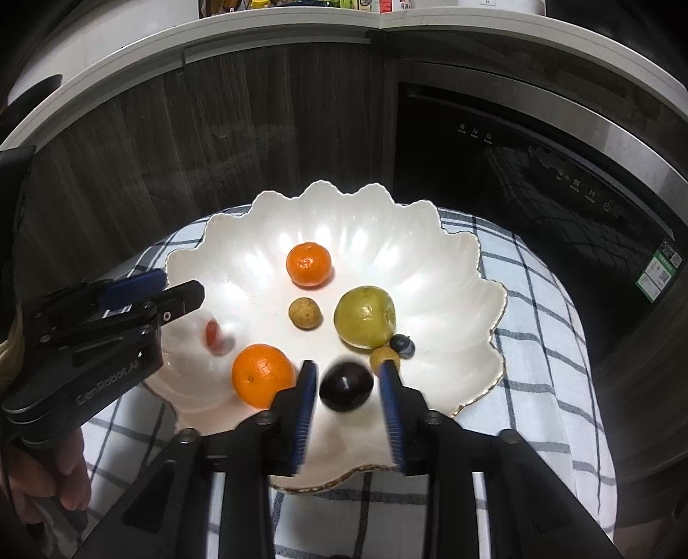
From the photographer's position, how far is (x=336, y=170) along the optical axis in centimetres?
54.5

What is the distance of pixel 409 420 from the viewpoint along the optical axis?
0.246 ft

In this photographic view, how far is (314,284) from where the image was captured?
250 mm

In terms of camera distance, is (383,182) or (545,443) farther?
(383,182)

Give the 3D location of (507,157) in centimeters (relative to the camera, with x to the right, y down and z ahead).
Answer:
(25.3, -21.8, 32.1)

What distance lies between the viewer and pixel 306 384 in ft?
0.32

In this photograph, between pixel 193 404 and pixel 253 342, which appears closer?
pixel 193 404

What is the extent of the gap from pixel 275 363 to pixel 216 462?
4.17 inches

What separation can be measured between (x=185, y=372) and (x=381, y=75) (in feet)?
2.03

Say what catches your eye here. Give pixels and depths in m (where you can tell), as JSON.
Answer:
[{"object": "bowl", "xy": [481, 275]}, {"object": "small brown fruit", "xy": [305, 313], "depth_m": 0.215}, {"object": "dark plum", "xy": [345, 386], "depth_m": 0.109}, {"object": "checked cloth", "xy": [532, 310], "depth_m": 0.229}, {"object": "blueberry", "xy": [401, 345], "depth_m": 0.193}, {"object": "green fruit", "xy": [365, 317], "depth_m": 0.186}]

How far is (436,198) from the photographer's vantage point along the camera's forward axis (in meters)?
0.51

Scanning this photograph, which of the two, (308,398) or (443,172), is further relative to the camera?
(443,172)

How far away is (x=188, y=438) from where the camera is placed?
0.06 meters

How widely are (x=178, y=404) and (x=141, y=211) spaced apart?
0.42m

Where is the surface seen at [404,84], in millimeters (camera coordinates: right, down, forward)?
(116, -426, 400)

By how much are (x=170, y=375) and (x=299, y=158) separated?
469mm

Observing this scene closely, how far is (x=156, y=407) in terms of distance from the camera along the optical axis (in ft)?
0.58

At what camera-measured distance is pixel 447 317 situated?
0.21 m
